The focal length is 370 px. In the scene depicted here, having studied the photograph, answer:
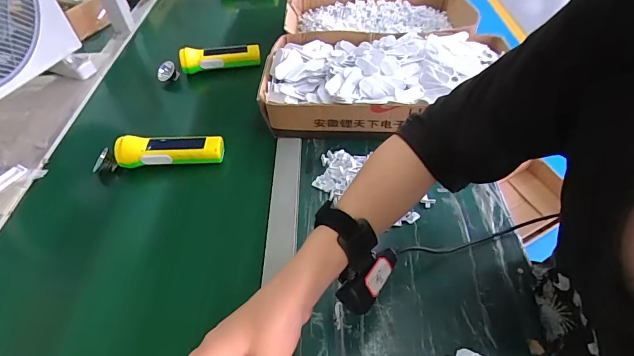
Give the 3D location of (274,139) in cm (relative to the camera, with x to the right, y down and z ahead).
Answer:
(-7.6, -6.9, 67.0)

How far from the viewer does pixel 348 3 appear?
94.6 cm

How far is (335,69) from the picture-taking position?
2.117 ft

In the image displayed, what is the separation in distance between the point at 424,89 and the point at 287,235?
1.057ft

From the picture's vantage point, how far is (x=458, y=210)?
541 mm

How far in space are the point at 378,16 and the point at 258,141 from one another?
51.3cm

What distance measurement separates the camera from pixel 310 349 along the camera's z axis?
0.418m

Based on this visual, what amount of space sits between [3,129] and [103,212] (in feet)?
0.836

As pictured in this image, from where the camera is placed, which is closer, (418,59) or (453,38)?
(418,59)

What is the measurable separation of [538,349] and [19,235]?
0.966 m

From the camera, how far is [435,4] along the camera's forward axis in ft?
3.177

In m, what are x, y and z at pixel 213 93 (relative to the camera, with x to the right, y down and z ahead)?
(-0.245, -0.198, 0.881)

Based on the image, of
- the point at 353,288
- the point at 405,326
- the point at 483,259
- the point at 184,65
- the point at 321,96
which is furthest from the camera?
the point at 184,65

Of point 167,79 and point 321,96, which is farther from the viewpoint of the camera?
point 167,79

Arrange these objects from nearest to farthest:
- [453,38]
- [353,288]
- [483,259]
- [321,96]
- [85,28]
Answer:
[353,288]
[483,259]
[321,96]
[453,38]
[85,28]

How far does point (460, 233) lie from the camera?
1.694 feet

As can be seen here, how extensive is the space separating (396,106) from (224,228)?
430 millimetres

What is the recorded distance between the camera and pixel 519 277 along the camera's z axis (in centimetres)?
47.1

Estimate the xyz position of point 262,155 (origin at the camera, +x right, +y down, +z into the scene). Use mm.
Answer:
(-101, -41, 693)

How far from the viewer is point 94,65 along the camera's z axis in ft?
2.774

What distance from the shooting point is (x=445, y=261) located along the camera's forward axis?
48.7 cm

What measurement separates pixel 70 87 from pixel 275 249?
64.2 cm
